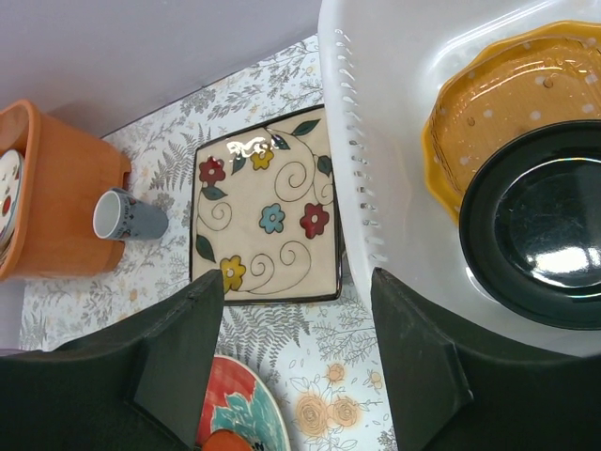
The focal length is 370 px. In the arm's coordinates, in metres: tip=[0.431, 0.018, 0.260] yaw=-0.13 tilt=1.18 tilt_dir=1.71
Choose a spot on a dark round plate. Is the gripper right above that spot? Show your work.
Dark round plate: at (531, 207)
Spot straight below the gripper: (436, 298)
Offset right in the picture ≈ 0.086 m
Offset up in the picture ≈ 0.067 m
Picture right, in the arm's axes = (cos(yaw), sin(yaw)) = (cos(-0.13), sin(-0.13)) = (0.992, -0.130)
Picture up, in the arm's axes = (-sin(yaw), cos(yaw)) = (0.130, 0.992)
Move = offset right × picture right + offset up × picture up = 0.086 × (0.992, -0.130) + 0.067 × (0.130, 0.992) = (0.094, 0.055) m
Target = tip + move = (0.431, 0.018) + (0.094, 0.055) = (0.525, 0.073) m
Length of the move = √(0.094² + 0.055²) = 0.109 m
Lined up (within 0.02 m)? 0.109 ≥ 0.02, so no
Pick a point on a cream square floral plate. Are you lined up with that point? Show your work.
Cream square floral plate: at (266, 223)
Spot straight below the gripper: (436, 298)
Offset right in the picture ≈ -0.173 m
Offset up in the picture ≈ 0.087 m
Picture right, in the arm's axes = (cos(yaw), sin(yaw)) = (cos(-0.13), sin(-0.13)) = (0.992, -0.130)
Picture up, in the arm's axes = (-sin(yaw), cos(yaw)) = (0.130, 0.992)
Move = offset right × picture right + offset up × picture up = -0.173 × (0.992, -0.130) + 0.087 × (0.130, 0.992) = (-0.160, 0.109) m
Target = tip + move = (0.431, 0.018) + (-0.160, 0.109) = (0.271, 0.127) m
Length of the move = √((-0.160)² + 0.109²) = 0.194 m
Lined up (within 0.02 m)? 0.194 ≥ 0.02, so no
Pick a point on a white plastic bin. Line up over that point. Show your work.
White plastic bin: at (391, 52)
Spot straight below the gripper: (436, 298)
Offset right in the picture ≈ -0.007 m
Offset up in the picture ≈ 0.224 m
Picture right, in the arm's axes = (cos(yaw), sin(yaw)) = (cos(-0.13), sin(-0.13)) = (0.992, -0.130)
Picture up, in the arm's axes = (-sin(yaw), cos(yaw)) = (0.130, 0.992)
Move = offset right × picture right + offset up × picture up = -0.007 × (0.992, -0.130) + 0.224 × (0.130, 0.992) = (0.022, 0.223) m
Target = tip + move = (0.431, 0.018) + (0.022, 0.223) = (0.453, 0.241) m
Length of the move = √(0.022² + 0.223²) = 0.224 m
Lined up before moving (within 0.02 m)? 0.224 ≥ 0.02, so no
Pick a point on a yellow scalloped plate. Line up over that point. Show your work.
Yellow scalloped plate: at (532, 80)
Spot straight below the gripper: (436, 298)
Offset right in the picture ≈ 0.102 m
Offset up in the picture ≈ 0.186 m
Picture right, in the arm's axes = (cos(yaw), sin(yaw)) = (cos(-0.13), sin(-0.13)) = (0.992, -0.130)
Picture up, in the arm's axes = (-sin(yaw), cos(yaw)) = (0.130, 0.992)
Move = offset right × picture right + offset up × picture up = 0.102 × (0.992, -0.130) + 0.186 × (0.130, 0.992) = (0.125, 0.171) m
Target = tip + move = (0.431, 0.018) + (0.125, 0.171) = (0.556, 0.189) m
Length of the move = √(0.125² + 0.171²) = 0.212 m
Lined up before moving (within 0.02 m)? 0.212 ≥ 0.02, so no
